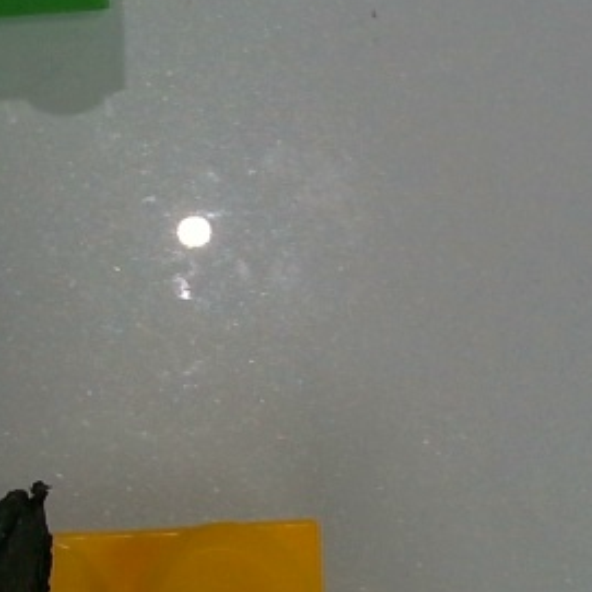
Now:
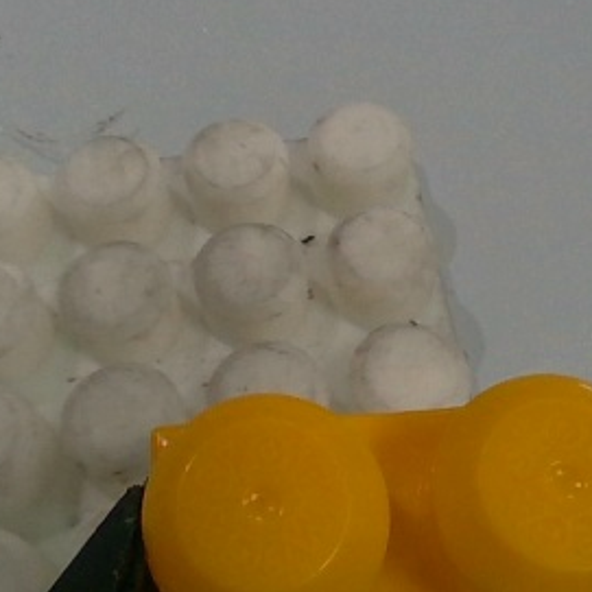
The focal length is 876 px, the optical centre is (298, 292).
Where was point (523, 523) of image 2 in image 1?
moved
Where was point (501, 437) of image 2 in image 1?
moved
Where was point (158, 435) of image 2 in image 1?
moved
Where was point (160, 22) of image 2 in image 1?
out of view
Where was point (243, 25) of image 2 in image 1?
out of view
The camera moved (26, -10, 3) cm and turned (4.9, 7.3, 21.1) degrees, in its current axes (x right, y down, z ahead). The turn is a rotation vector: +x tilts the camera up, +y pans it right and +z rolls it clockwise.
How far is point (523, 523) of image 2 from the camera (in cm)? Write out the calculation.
In image 1: it moved, so can't triangulate
Estimated depth ~ 8.3 cm
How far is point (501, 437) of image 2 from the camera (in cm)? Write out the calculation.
In image 1: it moved, so can't triangulate
Estimated depth ~ 8.8 cm
